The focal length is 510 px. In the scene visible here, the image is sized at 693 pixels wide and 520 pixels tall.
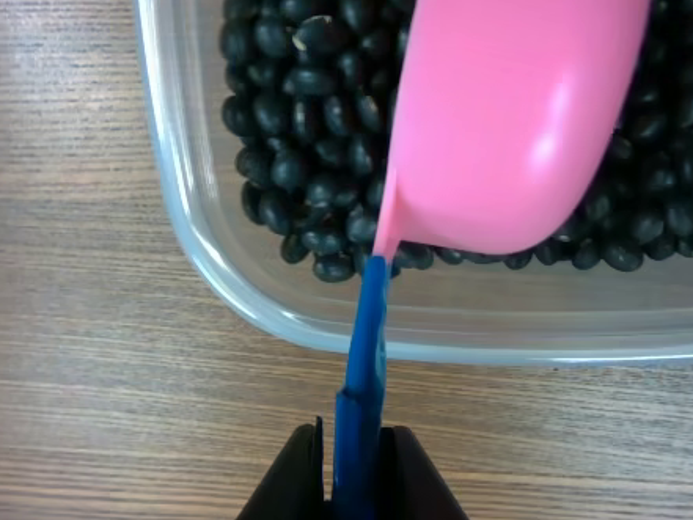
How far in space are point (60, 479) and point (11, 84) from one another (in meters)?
0.18

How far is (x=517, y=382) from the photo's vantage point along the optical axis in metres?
0.20

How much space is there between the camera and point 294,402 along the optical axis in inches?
8.50

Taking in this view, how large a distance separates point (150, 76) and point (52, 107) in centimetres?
10.5

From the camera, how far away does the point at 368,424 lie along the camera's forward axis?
7.9 cm

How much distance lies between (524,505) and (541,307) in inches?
3.80

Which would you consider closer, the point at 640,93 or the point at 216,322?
the point at 640,93

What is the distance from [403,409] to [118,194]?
141 mm

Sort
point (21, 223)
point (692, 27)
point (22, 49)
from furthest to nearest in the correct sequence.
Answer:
point (21, 223), point (22, 49), point (692, 27)

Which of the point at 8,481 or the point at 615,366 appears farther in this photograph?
the point at 8,481

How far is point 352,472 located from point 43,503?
250mm

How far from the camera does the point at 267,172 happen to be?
12.9 cm

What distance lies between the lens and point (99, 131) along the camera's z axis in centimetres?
18.5

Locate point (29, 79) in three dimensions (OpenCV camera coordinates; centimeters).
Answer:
(-11.2, -6.4, 18.2)

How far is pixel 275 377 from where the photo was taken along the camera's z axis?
21.3cm

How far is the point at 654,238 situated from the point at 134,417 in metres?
0.21

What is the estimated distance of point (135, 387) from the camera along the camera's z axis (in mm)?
222

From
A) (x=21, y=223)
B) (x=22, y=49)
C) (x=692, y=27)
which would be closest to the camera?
(x=692, y=27)

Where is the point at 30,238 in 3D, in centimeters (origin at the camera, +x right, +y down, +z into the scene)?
(-12.5, -0.9, 20.3)

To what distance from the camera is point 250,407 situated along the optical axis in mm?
219

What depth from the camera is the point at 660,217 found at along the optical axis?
0.13m

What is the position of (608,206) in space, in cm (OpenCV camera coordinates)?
(6.7, -1.4, 12.8)
